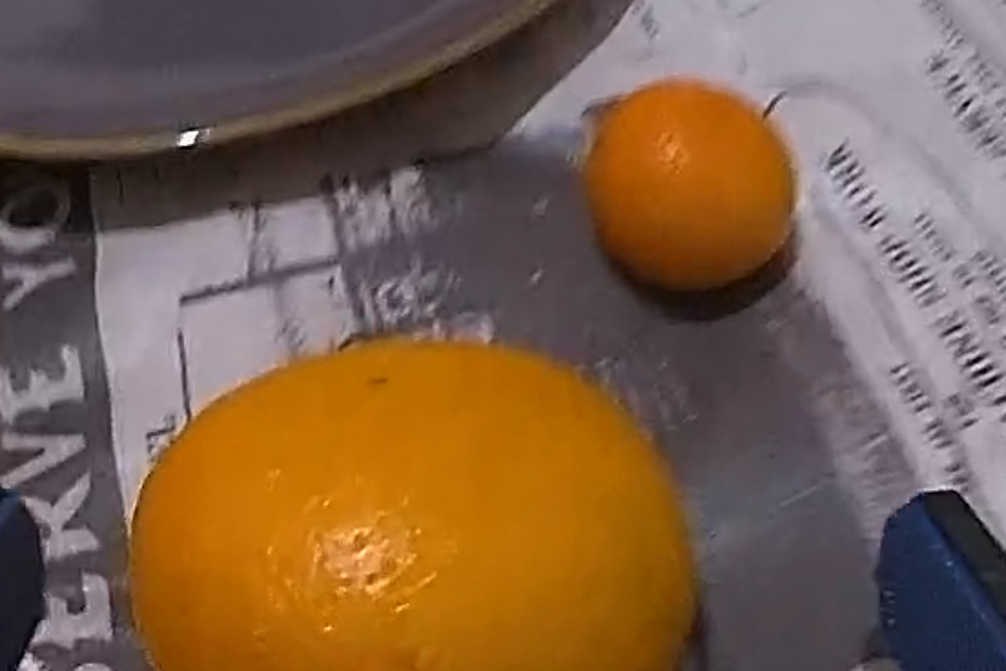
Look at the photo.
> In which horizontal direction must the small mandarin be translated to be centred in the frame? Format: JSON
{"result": "left"}
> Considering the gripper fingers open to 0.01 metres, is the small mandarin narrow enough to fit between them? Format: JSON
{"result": false}
